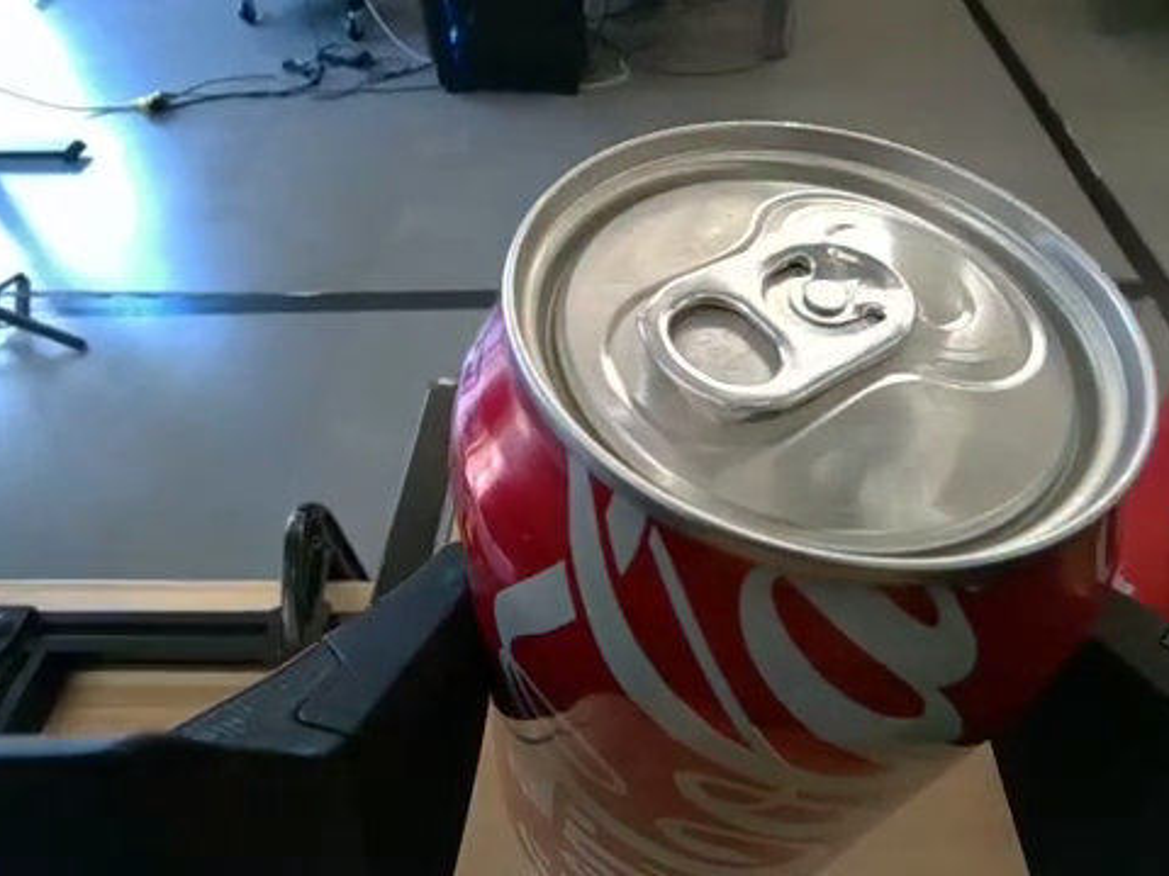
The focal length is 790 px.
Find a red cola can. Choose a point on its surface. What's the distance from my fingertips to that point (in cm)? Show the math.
Where the fingertips would meet: pixel (712, 582), depth ≈ 11.0 cm
Red cola can: pixel (804, 405), depth ≈ 7.4 cm
Ahead = object depth − fingertip depth = 7.4 − 11.0 = -3.6 cm
Right of the fingertips ≈ 0.5 cm
Down from the fingertips ≈ -2.3 cm
Distance = √(ahead² + right² + down²) = √((-3.6)² + 0.5² + (-2.3)²) = 4.3 cm
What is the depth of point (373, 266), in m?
2.03
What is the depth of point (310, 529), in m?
0.36
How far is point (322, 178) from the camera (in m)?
2.31
